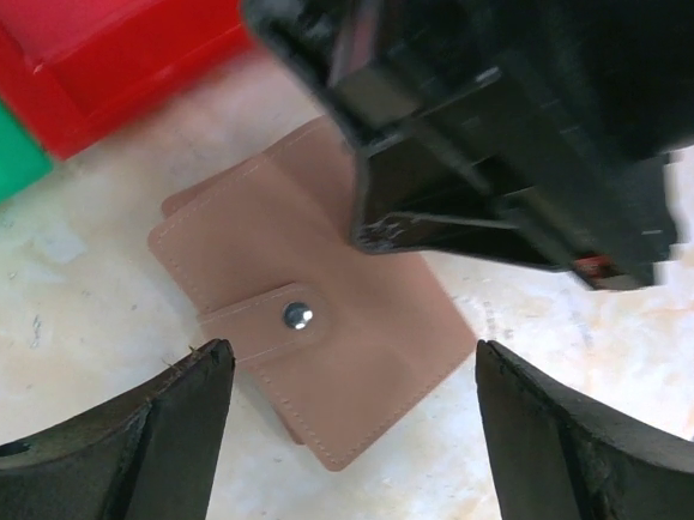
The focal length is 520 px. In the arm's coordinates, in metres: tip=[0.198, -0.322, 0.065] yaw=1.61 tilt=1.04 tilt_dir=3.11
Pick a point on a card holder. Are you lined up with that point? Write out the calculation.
Card holder: at (342, 324)
Going straight down, the gripper lands at: (342, 358)
Gap right in the picture: about 0.000 m
Gap up in the picture: about 0.011 m
Picture right, in the arm's axes = (cos(yaw), sin(yaw)) = (cos(1.61), sin(1.61)) = (-0.039, 0.999)
Picture up, in the arm's axes = (-sin(yaw), cos(yaw)) = (-0.999, -0.039)
Move = gap right * picture right + gap up * picture up = 0.000 * (-0.039, 0.999) + 0.011 * (-0.999, -0.039) = (-0.011, 0.000) m
Target = tip + move = (0.198, -0.322) + (-0.011, 0.000) = (0.187, -0.322) m
Distance to move = sqrt((-0.011)^2 + 0.000^2) = 0.011 m
Lined up (within 0.02 m)? 0.011 < 0.02, so yes
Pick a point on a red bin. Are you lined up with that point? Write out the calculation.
Red bin: at (80, 60)
Going straight down, the gripper lands at: (342, 358)
Gap right in the picture: about -0.081 m
Gap up in the picture: about 0.084 m
Picture right, in the arm's axes = (cos(yaw), sin(yaw)) = (cos(1.61), sin(1.61)) = (-0.039, 0.999)
Picture up, in the arm's axes = (-sin(yaw), cos(yaw)) = (-0.999, -0.039)
Move = gap right * picture right + gap up * picture up = -0.081 * (-0.039, 0.999) + 0.084 * (-0.999, -0.039) = (-0.081, -0.084) m
Target = tip + move = (0.198, -0.322) + (-0.081, -0.084) = (0.117, -0.406) m
Distance to move = sqrt((-0.081)^2 + (-0.084)^2) = 0.117 m
Lined up (within 0.02 m)? 0.117 >= 0.02, so no
